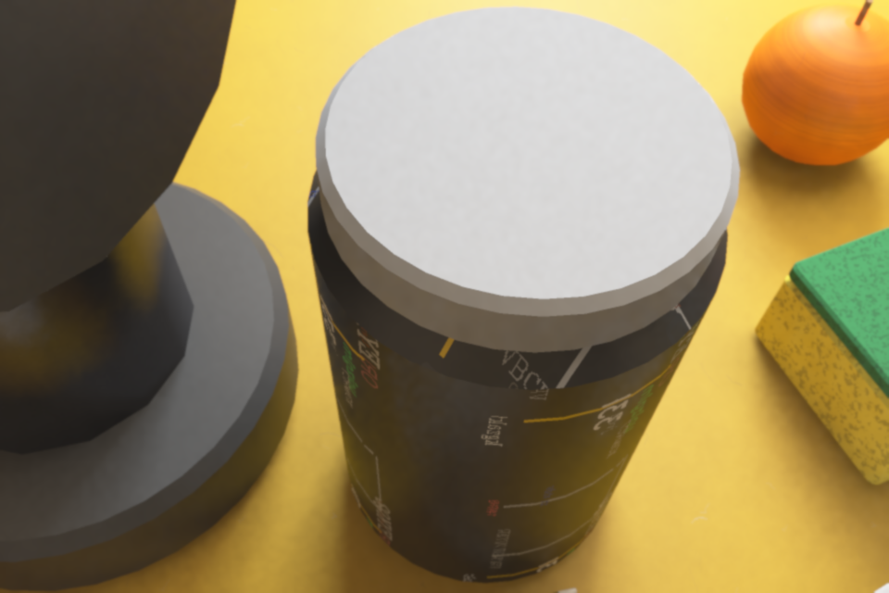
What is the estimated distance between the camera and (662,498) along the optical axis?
26.2cm

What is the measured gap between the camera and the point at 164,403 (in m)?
0.238

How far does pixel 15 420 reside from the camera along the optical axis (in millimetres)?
213

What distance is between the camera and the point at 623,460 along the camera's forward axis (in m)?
0.201

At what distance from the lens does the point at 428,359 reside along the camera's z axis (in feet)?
0.481

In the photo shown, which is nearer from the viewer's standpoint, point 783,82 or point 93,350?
point 93,350

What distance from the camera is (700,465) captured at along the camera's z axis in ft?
0.883

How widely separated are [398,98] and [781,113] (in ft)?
0.697

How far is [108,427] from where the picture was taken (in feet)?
0.762

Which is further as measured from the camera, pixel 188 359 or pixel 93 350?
pixel 188 359

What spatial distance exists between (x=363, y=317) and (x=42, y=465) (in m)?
0.127

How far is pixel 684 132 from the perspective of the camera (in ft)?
0.504

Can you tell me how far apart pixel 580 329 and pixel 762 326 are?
17.8cm

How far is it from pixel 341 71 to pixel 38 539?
233mm

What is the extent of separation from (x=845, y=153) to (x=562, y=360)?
230 millimetres

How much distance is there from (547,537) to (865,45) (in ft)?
0.710

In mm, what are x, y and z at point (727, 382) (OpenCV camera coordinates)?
(97, 29, 287)

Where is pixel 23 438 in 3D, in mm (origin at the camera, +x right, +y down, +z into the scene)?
(-111, 38, 221)

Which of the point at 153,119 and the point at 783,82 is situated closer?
the point at 153,119

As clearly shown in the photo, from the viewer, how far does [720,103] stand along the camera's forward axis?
367mm

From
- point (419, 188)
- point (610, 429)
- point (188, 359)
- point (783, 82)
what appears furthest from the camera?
point (783, 82)

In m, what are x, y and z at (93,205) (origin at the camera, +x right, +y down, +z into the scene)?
(-0.066, -0.017, 0.157)

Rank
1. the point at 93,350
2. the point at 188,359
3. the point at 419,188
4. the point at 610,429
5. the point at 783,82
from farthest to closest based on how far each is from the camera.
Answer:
the point at 783,82, the point at 188,359, the point at 93,350, the point at 610,429, the point at 419,188
